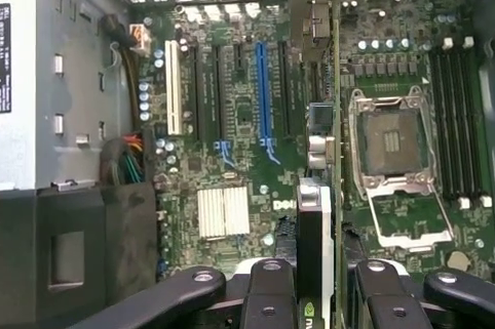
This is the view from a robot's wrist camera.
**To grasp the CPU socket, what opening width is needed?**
around 3.1 in

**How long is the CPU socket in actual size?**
around 5.4 in

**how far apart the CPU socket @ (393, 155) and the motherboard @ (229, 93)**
around 6.4 in

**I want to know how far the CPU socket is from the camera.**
around 14.8 in

